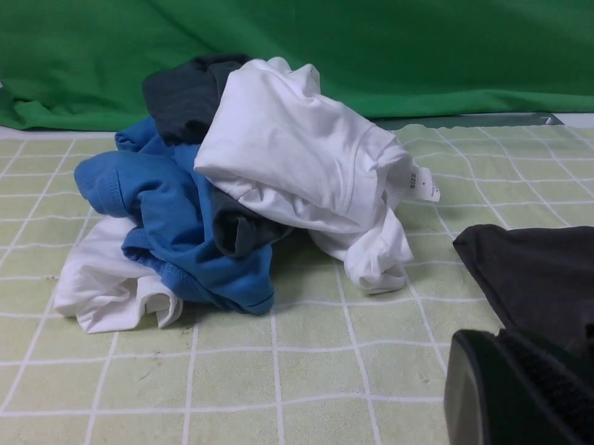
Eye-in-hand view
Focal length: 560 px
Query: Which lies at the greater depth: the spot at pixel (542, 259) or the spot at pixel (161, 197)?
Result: spot at pixel (542, 259)
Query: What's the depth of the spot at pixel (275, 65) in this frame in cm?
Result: 44.0
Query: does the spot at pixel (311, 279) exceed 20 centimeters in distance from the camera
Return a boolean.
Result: true
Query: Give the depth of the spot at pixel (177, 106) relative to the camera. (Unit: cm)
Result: 40.5
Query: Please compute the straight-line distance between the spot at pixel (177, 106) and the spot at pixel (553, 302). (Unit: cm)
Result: 28.5
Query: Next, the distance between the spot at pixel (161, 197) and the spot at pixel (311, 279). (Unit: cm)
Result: 12.2
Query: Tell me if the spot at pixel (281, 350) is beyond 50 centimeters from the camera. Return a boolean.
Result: false
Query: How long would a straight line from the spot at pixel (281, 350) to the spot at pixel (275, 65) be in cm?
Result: 22.9
